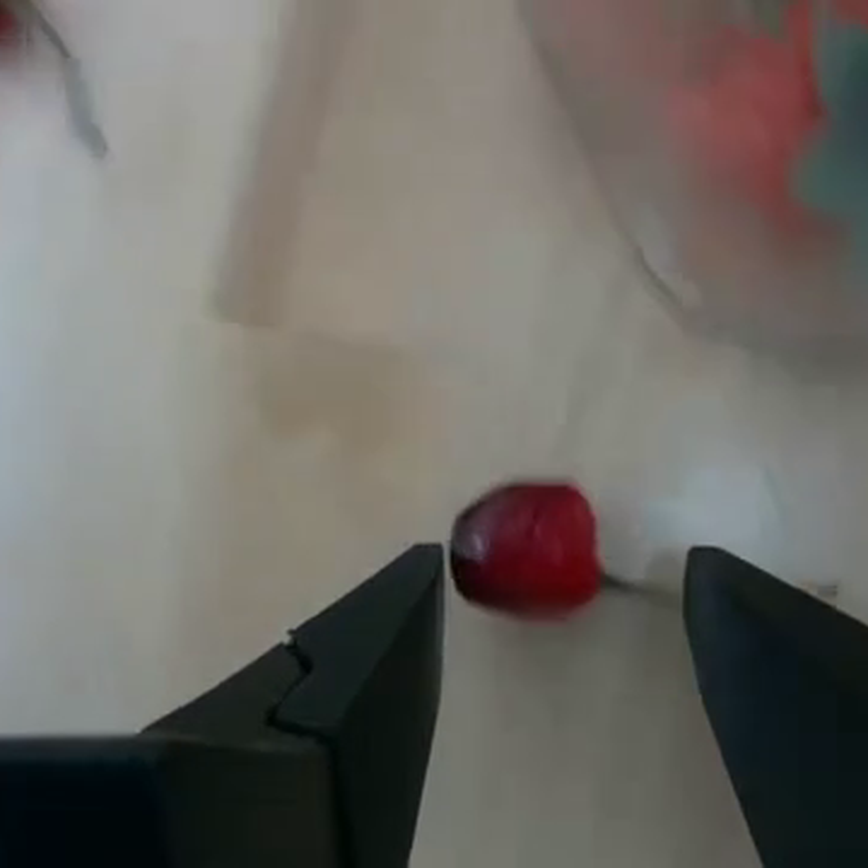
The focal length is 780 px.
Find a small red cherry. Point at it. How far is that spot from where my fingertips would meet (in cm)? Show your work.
Where the fingertips would meet: pixel (568, 579), depth ≈ 11.0 cm
Small red cherry: pixel (526, 543), depth ≈ 10.1 cm
Ahead = object depth − fingertip depth = 10.1 − 11.0 = -0.9 cm
Right of the fingertips ≈ -0.6 cm
Down from the fingertips ≈ -0.6 cm
Distance = √(ahead² + right² + down²) = √((-0.9)² + (-0.6)² + (-0.6)²) = 1.2 cm
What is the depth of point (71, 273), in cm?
13.4
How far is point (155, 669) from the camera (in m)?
0.12
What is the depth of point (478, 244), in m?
0.13
